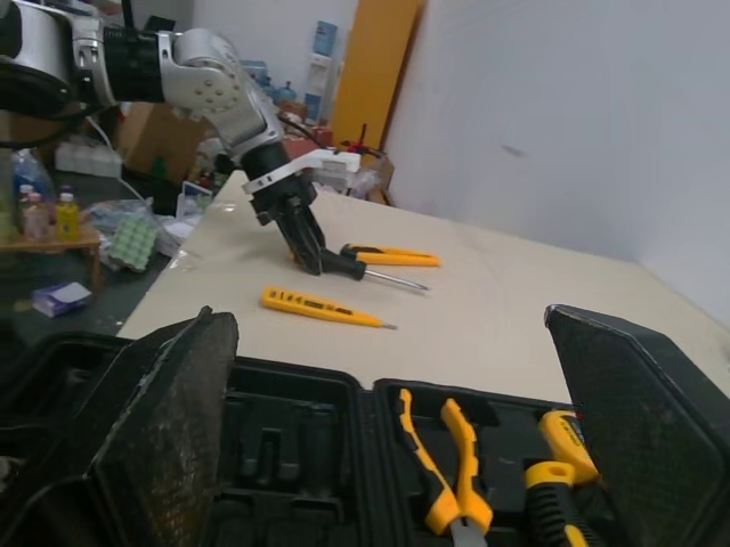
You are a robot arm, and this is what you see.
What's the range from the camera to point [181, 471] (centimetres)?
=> 6.6 centimetres
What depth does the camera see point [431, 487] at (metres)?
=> 0.237 metres
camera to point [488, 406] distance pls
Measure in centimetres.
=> 31.8 centimetres
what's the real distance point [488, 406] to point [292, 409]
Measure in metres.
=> 0.140 metres
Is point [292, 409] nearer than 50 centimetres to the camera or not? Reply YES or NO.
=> YES
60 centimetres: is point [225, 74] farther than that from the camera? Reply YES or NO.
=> NO
